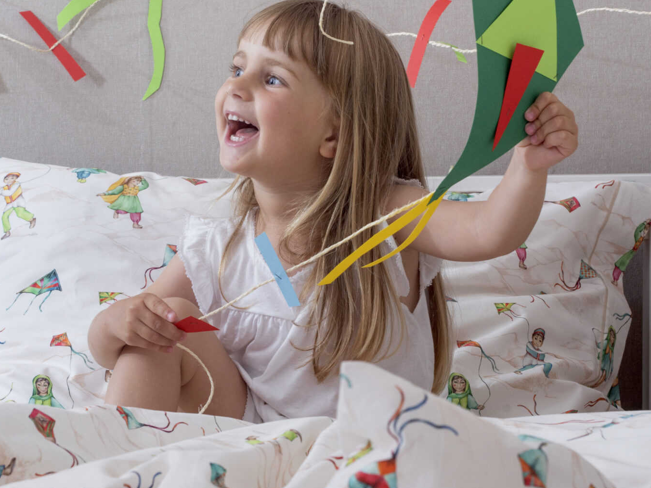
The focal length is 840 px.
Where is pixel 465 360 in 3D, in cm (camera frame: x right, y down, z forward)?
(18, 15, 110)

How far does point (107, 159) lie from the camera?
4.56ft

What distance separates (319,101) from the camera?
3.38 feet

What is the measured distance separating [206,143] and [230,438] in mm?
844

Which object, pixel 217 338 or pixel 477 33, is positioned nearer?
pixel 477 33

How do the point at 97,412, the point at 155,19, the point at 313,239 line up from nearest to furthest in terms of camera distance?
the point at 97,412, the point at 313,239, the point at 155,19

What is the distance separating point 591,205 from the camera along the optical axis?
3.80ft

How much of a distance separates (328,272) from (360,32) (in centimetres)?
30

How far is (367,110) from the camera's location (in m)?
1.05

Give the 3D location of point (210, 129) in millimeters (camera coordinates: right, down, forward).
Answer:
(-190, -188, 1372)

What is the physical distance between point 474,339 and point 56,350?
54 cm

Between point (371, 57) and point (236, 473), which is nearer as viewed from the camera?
point (236, 473)

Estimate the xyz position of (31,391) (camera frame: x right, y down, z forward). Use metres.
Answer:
(-0.35, 0.17, 0.98)

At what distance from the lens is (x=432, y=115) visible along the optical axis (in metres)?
1.36

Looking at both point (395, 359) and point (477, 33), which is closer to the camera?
point (477, 33)

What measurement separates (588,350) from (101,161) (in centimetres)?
82

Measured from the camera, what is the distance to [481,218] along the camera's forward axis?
0.90 meters

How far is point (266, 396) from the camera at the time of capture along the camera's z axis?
1.07 metres

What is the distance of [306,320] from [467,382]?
224 millimetres

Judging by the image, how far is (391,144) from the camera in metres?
1.08

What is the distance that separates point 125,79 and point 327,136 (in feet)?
1.61

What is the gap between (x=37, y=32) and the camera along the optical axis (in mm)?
1371

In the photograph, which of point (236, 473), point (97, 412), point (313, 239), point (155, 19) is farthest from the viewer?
point (155, 19)
